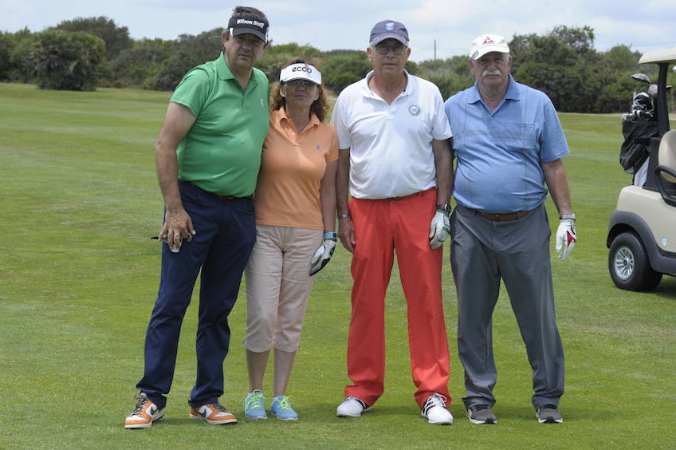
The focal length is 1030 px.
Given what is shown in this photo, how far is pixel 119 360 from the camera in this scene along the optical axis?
6.94 metres

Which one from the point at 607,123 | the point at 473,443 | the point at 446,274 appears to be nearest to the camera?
the point at 473,443

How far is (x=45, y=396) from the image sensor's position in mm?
5558

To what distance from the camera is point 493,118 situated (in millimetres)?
5448

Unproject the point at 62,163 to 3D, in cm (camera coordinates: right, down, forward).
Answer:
(-573, -127, 2133)

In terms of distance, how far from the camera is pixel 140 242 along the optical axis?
12.7m

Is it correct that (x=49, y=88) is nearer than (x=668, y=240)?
No

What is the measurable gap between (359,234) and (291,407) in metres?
1.01

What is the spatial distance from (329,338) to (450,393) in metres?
1.97

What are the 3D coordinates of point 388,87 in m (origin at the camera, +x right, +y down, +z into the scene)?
(0.27, -0.74, 5.55)

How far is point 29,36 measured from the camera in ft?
257

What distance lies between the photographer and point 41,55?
6595 centimetres

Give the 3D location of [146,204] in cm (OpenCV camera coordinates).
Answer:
(-297, -31, 1589)

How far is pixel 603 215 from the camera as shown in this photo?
15.6 meters

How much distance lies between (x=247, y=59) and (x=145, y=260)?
22.2 feet

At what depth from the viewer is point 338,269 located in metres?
11.3

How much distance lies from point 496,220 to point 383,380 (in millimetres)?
1092

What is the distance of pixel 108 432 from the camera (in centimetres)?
478

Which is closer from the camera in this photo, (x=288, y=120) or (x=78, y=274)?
(x=288, y=120)

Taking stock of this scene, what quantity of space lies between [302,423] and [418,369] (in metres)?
0.75

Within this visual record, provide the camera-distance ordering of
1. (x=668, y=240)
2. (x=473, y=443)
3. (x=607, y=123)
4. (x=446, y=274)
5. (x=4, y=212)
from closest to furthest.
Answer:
(x=473, y=443) → (x=668, y=240) → (x=446, y=274) → (x=4, y=212) → (x=607, y=123)

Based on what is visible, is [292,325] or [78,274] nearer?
[292,325]

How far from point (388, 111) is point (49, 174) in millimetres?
15130
